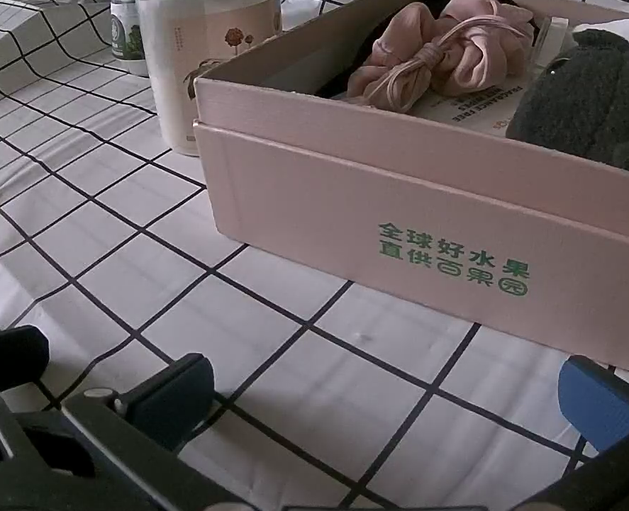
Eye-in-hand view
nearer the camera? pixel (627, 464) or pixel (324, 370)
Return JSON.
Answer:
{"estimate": "pixel (627, 464)"}
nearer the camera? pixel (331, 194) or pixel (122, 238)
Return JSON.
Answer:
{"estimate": "pixel (331, 194)"}
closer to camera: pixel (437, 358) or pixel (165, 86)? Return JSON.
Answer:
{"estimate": "pixel (437, 358)"}
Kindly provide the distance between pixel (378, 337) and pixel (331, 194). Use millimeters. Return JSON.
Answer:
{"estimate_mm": 56}
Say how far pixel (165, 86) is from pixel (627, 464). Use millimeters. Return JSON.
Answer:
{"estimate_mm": 255}
